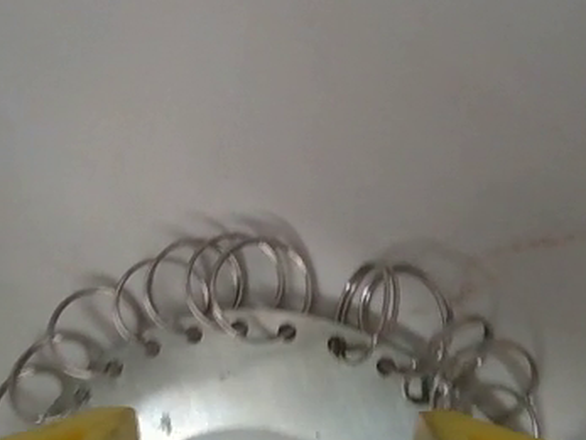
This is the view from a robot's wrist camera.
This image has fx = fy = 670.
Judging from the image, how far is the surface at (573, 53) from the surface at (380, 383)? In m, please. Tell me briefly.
The surface at (573, 53) and the surface at (380, 383) are 0.082 metres apart.
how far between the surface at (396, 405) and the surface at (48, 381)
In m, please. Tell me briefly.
The estimated distance from the surface at (48, 381) to the surface at (396, 405) is 0.092 metres.
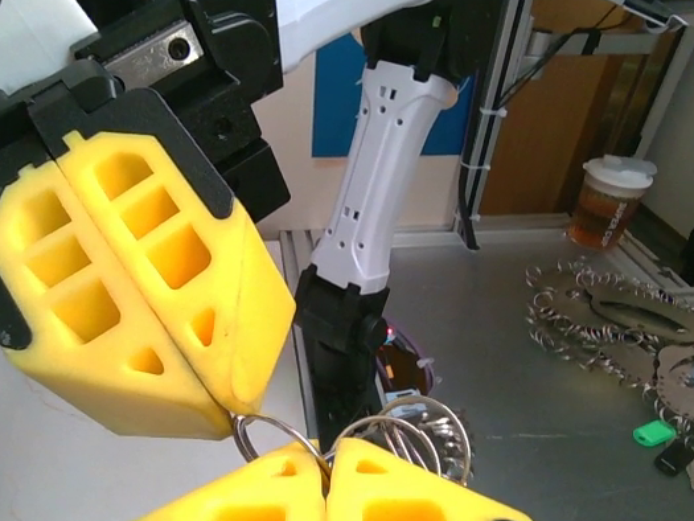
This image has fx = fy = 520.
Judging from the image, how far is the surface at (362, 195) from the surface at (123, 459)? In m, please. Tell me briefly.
The surface at (362, 195) and the surface at (123, 459) are 0.334 metres apart.
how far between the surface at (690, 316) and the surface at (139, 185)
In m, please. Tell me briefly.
The estimated distance from the surface at (139, 185) to the surface at (690, 316) is 0.754 metres.
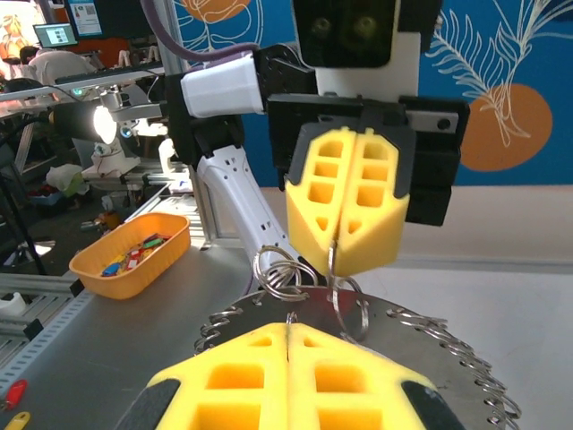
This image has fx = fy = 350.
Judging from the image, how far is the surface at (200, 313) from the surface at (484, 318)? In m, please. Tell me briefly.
The surface at (200, 313) and the surface at (484, 318) are 0.477 metres apart.
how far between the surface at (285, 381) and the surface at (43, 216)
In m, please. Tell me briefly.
The estimated distance from the surface at (43, 216) to the surface at (285, 381) is 3.528 metres.
